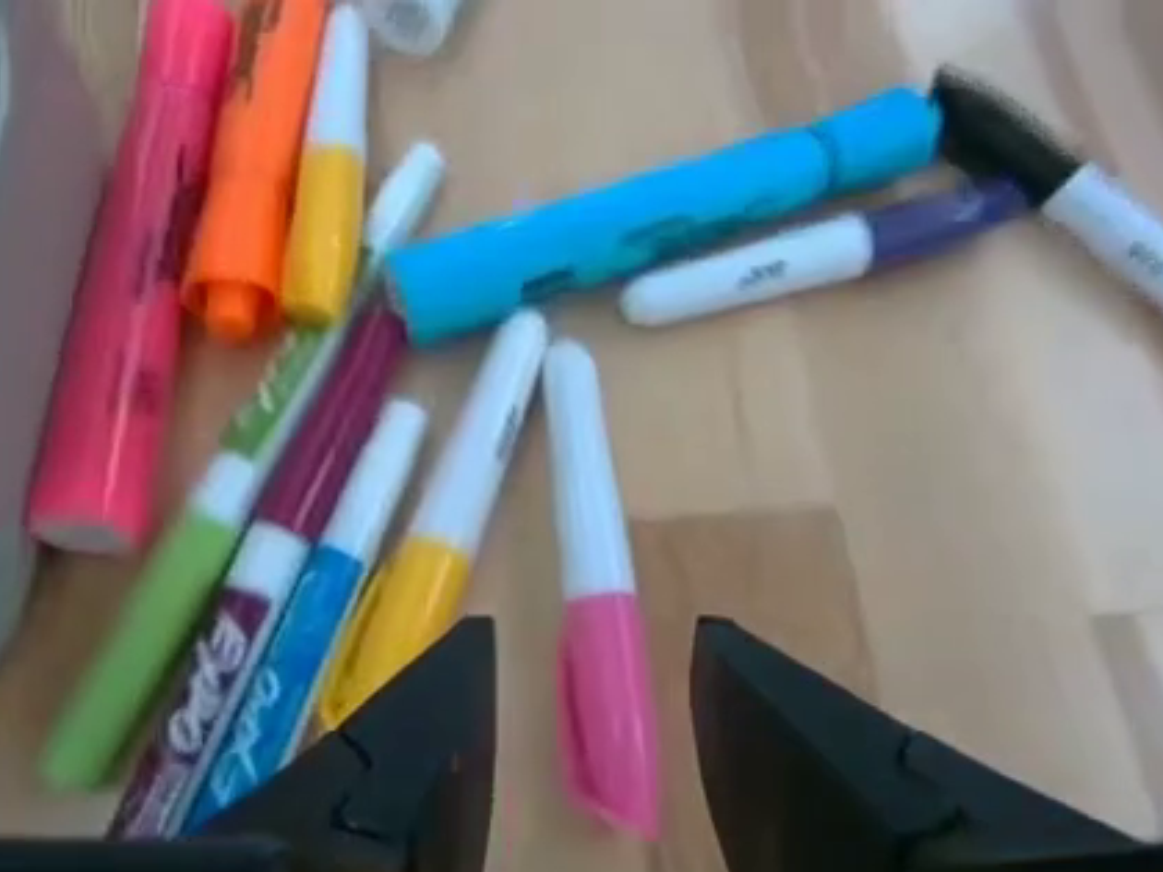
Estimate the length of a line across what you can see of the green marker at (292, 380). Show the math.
Actual size ≈ 13.7 cm
Edge pixels: (61, 787), (426, 147)
Size in pixels = √((426 - 61)² + (787 - 147)²) = 737 px
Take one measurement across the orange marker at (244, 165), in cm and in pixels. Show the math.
Actual size ≈ 1.6 cm
Edge pixels: (212, 160), (296, 174)
Size in pixels = √((296 - 212)² + (174 - 160)²) = 85 px
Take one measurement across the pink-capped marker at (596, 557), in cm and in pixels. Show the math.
Actual size ≈ 8.6 cm
Edge pixels: (583, 348), (614, 823)
Size in pixels = √((614 - 583)² + (823 - 348)²) = 476 px
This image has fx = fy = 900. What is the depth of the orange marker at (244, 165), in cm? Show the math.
Distance from the camera = focal length × actual size / size in pixels = 900 × 1.6 / 85 = 16.9 cm
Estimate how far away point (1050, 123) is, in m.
0.210
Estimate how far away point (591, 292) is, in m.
0.184
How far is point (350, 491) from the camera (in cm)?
15.8
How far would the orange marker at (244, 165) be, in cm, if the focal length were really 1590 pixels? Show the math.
Distance from the camera = focal length × actual size / size in pixels = 1590 × 1.6 / 85 = 29.9 cm
